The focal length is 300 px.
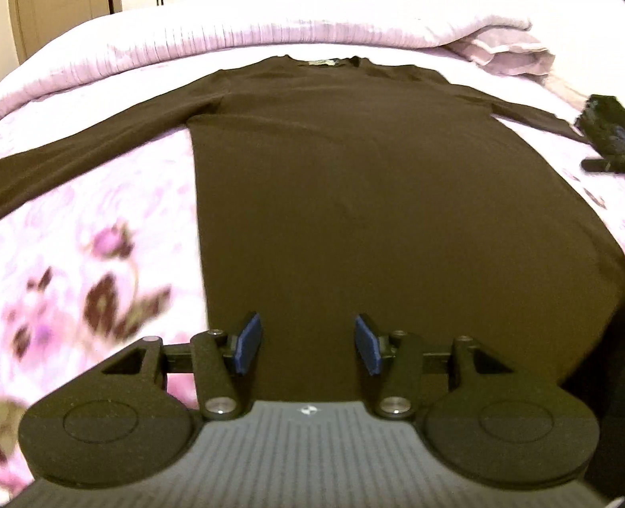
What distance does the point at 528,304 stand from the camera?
0.187m

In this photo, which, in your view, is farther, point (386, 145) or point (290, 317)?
point (386, 145)

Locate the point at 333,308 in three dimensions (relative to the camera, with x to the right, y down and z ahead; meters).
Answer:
(0.013, 0.033, 0.178)

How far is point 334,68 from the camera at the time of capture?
0.503 meters

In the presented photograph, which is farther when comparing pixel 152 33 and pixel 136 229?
pixel 152 33

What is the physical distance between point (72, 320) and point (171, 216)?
0.382 feet

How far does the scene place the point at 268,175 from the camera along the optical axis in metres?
0.259

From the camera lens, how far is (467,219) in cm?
24.3

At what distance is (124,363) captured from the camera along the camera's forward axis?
81 mm

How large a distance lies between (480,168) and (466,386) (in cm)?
31.6

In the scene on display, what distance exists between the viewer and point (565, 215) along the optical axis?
26.4 centimetres

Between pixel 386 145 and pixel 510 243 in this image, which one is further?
pixel 386 145

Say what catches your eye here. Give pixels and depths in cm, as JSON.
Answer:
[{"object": "folded blanket", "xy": [235, 38], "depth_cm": 59.0}, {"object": "bed", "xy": [95, 233], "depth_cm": 20.4}]

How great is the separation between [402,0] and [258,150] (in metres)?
1.203

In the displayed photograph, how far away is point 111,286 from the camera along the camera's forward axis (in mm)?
173

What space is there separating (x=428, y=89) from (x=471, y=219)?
1.224 ft

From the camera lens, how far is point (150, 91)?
0.446m

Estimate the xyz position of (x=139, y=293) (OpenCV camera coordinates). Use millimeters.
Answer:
(-115, 27, 174)
